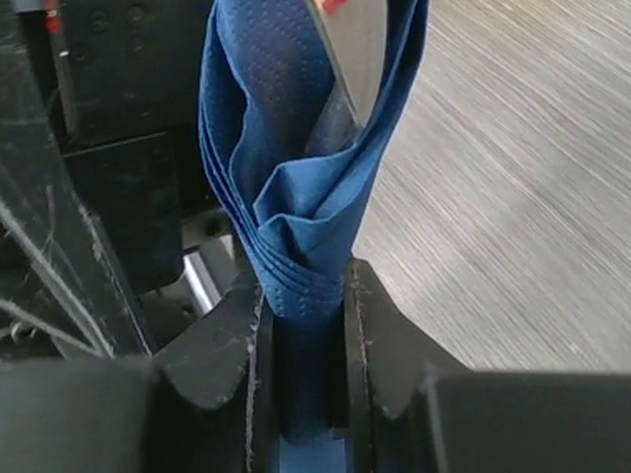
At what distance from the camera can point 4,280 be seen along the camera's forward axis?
0.537 feet

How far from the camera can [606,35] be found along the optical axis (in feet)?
1.444

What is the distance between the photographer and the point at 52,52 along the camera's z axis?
0.160 meters

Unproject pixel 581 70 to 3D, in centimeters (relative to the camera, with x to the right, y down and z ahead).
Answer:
(18.6, -11.6, 44.4)

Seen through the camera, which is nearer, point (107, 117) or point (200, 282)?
point (107, 117)

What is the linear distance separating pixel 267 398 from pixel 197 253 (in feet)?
1.767

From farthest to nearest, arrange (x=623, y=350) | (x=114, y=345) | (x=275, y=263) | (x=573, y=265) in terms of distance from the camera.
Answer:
(x=573, y=265)
(x=623, y=350)
(x=114, y=345)
(x=275, y=263)

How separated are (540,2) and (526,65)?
53mm

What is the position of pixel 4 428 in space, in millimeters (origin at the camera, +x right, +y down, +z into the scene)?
(-16, 10, 33)

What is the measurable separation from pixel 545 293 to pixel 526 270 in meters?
0.020

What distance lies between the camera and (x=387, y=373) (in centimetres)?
8.2

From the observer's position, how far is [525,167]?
45.0 centimetres

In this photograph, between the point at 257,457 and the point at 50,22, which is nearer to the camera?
the point at 257,457

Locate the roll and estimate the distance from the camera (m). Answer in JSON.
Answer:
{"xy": [293, 197], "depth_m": 0.100}

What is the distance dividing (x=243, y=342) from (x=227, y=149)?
0.104 ft

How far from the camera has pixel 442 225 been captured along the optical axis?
477mm

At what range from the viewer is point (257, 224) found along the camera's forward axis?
0.103 m

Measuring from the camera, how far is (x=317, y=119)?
4.05 inches
